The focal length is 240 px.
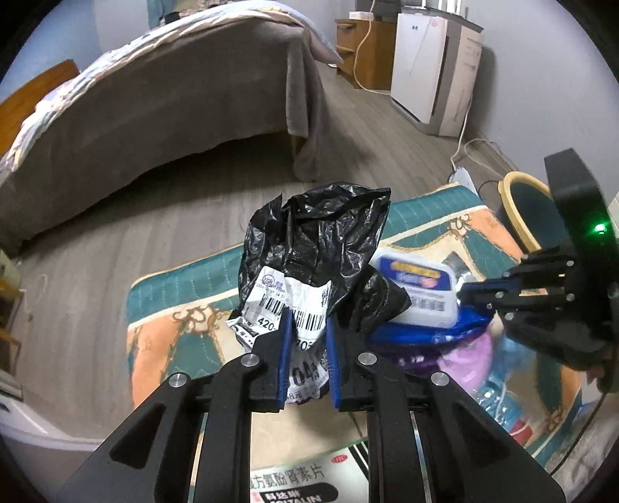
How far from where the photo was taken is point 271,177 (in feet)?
2.28

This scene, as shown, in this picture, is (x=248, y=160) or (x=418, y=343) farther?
(x=248, y=160)

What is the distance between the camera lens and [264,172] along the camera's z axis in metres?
0.71

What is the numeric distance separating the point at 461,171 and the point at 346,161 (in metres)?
0.39

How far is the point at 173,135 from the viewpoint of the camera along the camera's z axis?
52.1 cm

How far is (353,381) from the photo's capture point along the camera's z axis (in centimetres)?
6.9

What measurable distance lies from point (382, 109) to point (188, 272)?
3.932 feet

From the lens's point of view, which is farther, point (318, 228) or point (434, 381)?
point (318, 228)

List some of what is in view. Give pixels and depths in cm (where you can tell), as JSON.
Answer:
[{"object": "white barcode label", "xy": [307, 303], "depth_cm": 12.5}, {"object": "bed", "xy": [155, 97], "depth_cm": 42.3}, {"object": "medicine box", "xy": [294, 488]}, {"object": "white appliance", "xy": [433, 70], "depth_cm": 62.6}]

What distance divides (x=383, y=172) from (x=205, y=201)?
55.7cm

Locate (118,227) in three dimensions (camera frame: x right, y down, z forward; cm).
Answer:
(-65.4, -9.5, 61.7)

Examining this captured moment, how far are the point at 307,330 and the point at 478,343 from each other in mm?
168

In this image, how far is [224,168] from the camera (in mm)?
735

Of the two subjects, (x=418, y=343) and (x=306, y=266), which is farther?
(x=418, y=343)

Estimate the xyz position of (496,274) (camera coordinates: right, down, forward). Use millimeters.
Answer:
(228, 23, 224)

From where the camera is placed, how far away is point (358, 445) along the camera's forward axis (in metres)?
0.11

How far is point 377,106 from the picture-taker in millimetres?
1036

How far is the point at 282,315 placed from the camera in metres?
0.11
